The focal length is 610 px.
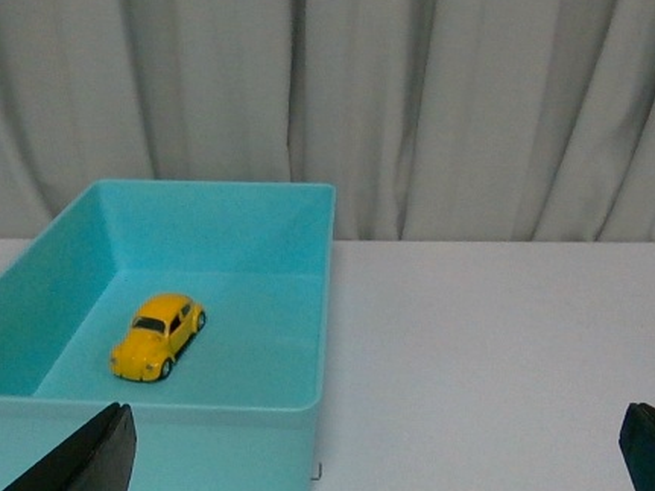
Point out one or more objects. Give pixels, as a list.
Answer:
- smooth turquoise plastic bin [227,449]

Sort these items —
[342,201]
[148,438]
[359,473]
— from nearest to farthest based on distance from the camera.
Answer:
[148,438]
[359,473]
[342,201]

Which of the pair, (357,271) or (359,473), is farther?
(357,271)

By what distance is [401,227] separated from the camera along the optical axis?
2.253ft

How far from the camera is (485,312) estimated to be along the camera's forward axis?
0.595 m

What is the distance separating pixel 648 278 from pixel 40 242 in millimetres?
604

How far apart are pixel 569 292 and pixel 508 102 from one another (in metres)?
0.204

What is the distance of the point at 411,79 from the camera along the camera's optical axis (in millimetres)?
597

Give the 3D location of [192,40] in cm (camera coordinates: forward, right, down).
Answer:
(56.3, -12.4, -18.7)

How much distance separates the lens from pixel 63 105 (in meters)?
0.602

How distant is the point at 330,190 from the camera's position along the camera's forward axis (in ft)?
1.866

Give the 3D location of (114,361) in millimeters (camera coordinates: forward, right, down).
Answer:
(463, -165, 90)

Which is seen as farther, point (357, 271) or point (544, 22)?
point (357, 271)

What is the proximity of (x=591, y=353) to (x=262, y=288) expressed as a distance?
0.314 meters

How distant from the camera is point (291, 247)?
60.4 centimetres

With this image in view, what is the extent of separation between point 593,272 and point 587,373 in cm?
18.9

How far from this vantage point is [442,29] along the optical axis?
0.561 m

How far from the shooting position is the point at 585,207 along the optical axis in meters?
0.664
